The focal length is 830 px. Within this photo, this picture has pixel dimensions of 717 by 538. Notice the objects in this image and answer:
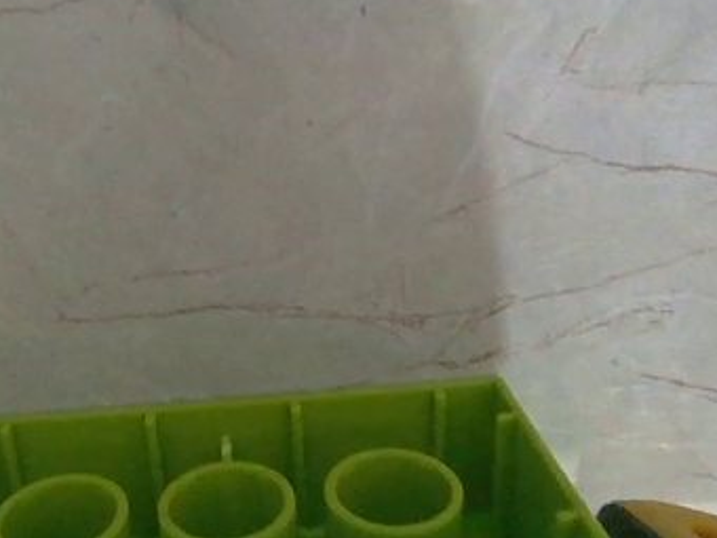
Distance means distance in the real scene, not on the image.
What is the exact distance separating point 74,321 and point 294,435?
0.03 metres

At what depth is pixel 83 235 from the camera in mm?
83

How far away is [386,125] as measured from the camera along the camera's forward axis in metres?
0.08

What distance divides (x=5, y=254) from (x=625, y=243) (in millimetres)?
66

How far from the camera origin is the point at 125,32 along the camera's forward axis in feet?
0.25

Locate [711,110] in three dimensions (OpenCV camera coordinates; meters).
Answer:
(0.036, -0.016, 0.089)

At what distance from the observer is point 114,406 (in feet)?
0.30

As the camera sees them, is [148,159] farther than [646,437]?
No

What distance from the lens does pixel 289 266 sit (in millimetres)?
88

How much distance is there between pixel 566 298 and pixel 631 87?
0.02 meters

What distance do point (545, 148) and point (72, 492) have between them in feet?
0.19

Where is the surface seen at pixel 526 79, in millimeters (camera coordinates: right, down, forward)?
(16, -19, 85)

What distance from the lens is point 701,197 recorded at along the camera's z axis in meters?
0.09

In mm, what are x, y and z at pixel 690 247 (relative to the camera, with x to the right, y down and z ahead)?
(35, -2, 95)

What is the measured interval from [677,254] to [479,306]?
22 mm

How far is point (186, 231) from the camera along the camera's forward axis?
85 mm

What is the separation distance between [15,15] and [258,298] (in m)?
0.04

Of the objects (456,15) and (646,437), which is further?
(646,437)

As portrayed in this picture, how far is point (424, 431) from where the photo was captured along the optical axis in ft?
0.31

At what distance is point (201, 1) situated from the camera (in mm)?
77
